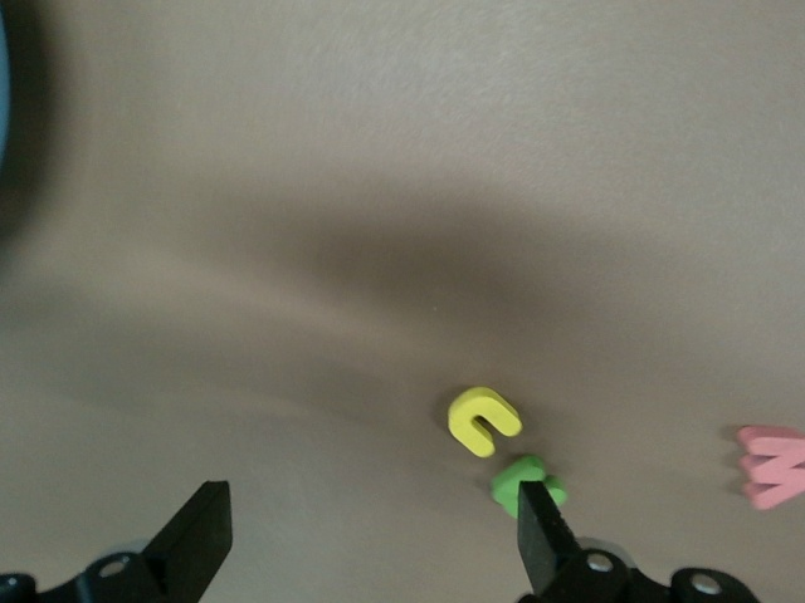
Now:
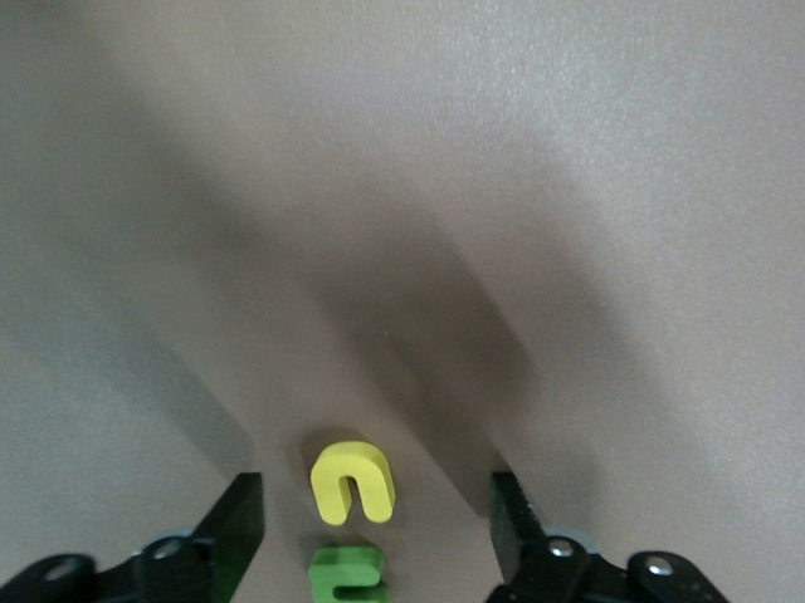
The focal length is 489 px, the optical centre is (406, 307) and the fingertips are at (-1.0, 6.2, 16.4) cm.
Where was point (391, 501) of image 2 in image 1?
[515, 416]
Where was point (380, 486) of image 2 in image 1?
[501, 410]
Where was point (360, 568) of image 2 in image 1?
[528, 472]
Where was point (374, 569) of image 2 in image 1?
[537, 468]
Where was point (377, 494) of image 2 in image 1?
[503, 416]
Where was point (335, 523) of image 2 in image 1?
[487, 454]
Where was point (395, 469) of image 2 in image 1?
[506, 393]
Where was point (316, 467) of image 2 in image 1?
[450, 423]
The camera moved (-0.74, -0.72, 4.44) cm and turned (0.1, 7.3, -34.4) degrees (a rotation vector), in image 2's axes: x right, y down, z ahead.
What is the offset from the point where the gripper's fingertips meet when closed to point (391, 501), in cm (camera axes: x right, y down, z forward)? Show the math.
Same point in image 1: (515, 416)
Lens distortion: small
Corrected for the turn = (515, 416) rotated by (-0.1, -7.3, 34.4) degrees = (375, 440)
Parallax in y = 440 - 501 = -61 px
Pixels from centre = 440 - 307 = 133 px
Depth = (focal length * move down - pixels from centre * move ahead) / parallax = (489 * (-0.72) - 133 * 4.44) / (-61) = (-352.08 - 590.52) / (-61) = -942.6 / (-61) = 15.5 cm
Right of the camera = (x - centre x) * depth / focal length = (391 - 406) * 15.5 / 489 = -0.5 cm
Down from the camera = (y - centre y) * depth / focal length = (501 - 307) * 15.5 / 489 = 6.1 cm
From the fingertips = (right, down, depth) - fingertips = (-0.5, 6.1, 15.5) - (-1.0, 6.2, 16.4) = (0.5, -0.1, -0.9) cm
Between the fingers? yes
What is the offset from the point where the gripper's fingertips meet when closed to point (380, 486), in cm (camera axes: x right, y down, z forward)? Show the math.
Same point in image 1: (501, 410)
Lens distortion: small
Corrected for the turn = (501, 410) rotated by (-0.1, -7.3, 34.4) degrees = (367, 427)
Parallax in y = 427 - 486 = -59 px
Pixels from centre = 427 - 307 = 120 px
Depth = (focal length * move down - pixels from centre * move ahead) / parallax = (489 * (-0.72) - 120 * 4.44) / (-59) = (-352.08 - 532.8) / (-59) = -884.88 / (-59) = 15.0 cm
Right of the camera = (x - centre x) * depth / focal length = (380 - 406) * 15.0 / 489 = -0.8 cm
Down from the camera = (y - centre y) * depth / focal length = (486 - 307) * 15.0 / 489 = 5.5 cm
From the fingertips = (right, down, depth) - fingertips = (-0.8, 5.5, 15.0) - (-1.0, 6.2, 16.4) = (0.2, -0.7, -1.4) cm
Between the fingers? yes
